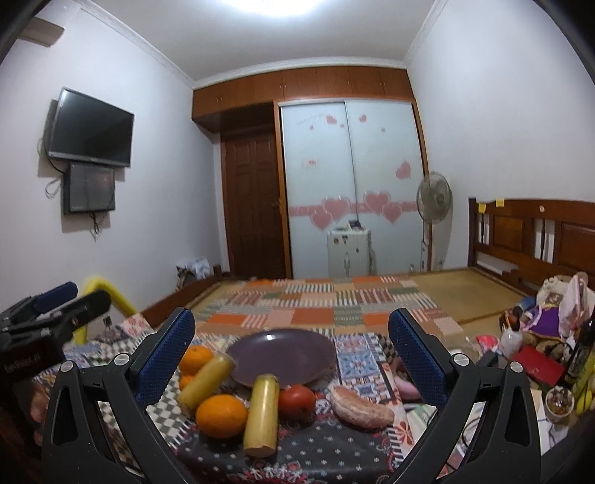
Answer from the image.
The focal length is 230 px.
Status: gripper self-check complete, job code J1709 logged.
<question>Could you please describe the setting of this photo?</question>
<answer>It is an indoor room with white walls, a tall wardrobe and patterned cloths spread out in the foreground.</answer>
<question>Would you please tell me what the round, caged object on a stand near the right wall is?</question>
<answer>An electric fan.</answer>
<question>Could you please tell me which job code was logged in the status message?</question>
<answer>J1709</answer>
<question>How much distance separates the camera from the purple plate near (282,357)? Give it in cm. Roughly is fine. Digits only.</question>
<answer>38</answer>
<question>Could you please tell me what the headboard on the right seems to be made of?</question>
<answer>It seems to be made of dark brown wood.</answer>
